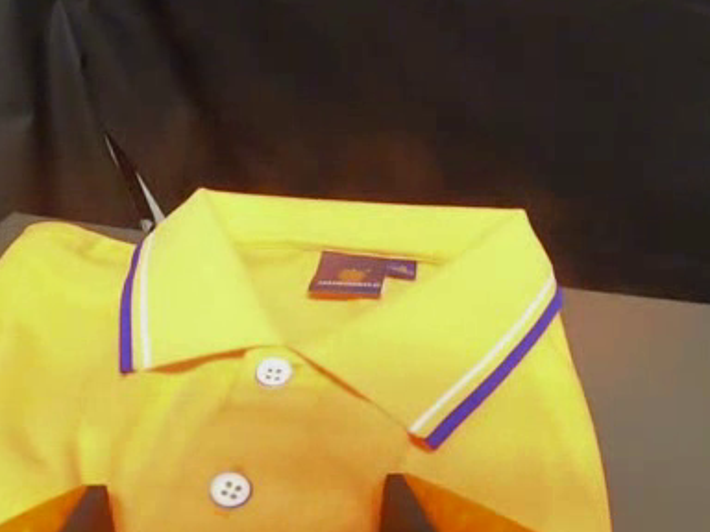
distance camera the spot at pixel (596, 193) 809 millimeters
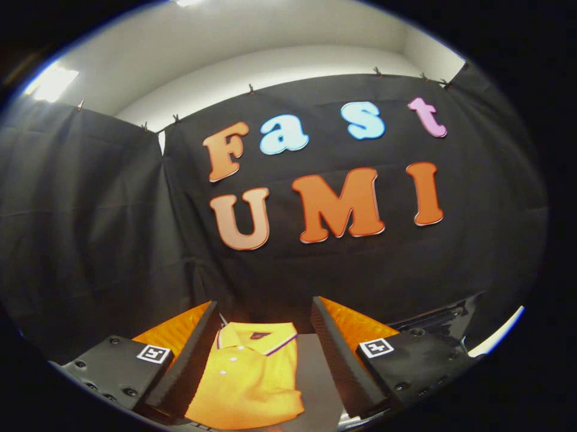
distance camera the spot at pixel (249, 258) 990 millimeters
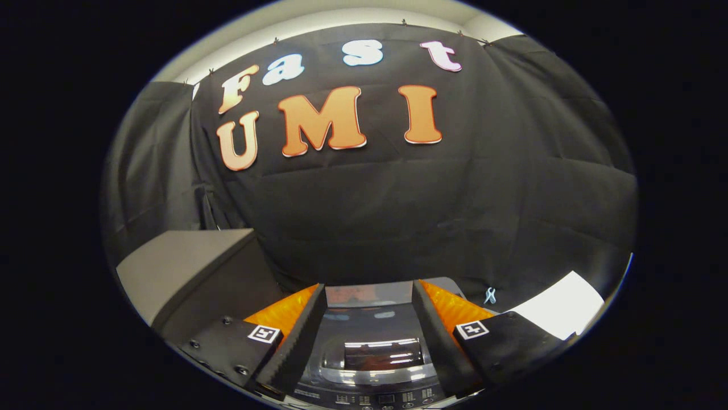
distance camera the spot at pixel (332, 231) 845 millimeters
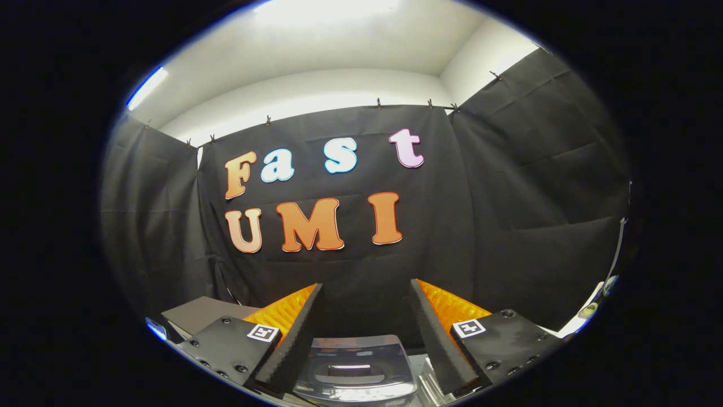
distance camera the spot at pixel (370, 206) 984 millimeters
